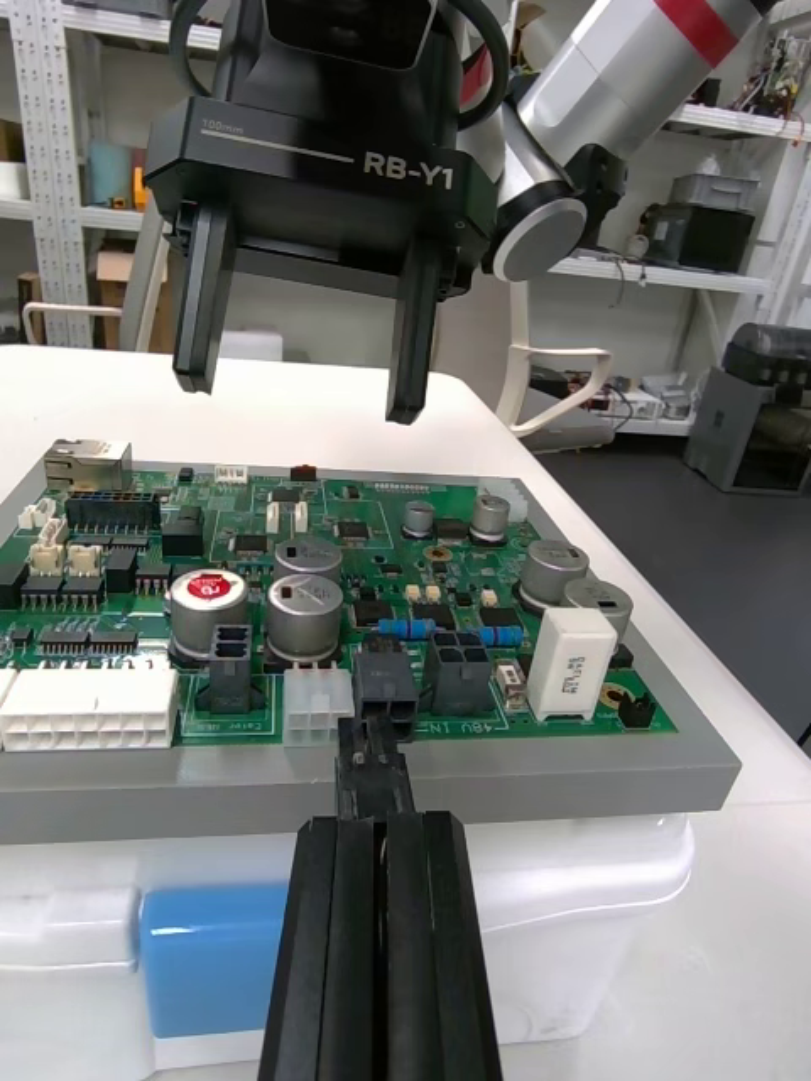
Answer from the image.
With 12 o'clock as straight ahead, which is closer to the direction of the white connector at (34, 706) for a viewer in front of the camera looking back at it: 9 o'clock or 3 o'clock?
a: 3 o'clock b: 9 o'clock
-> a: 3 o'clock
Suppose the white connector at (34, 706) is dragged straight away from the white block at (570, 666). Which way does it move in the camera's view, left or right?
a: right b: left
-> b: left
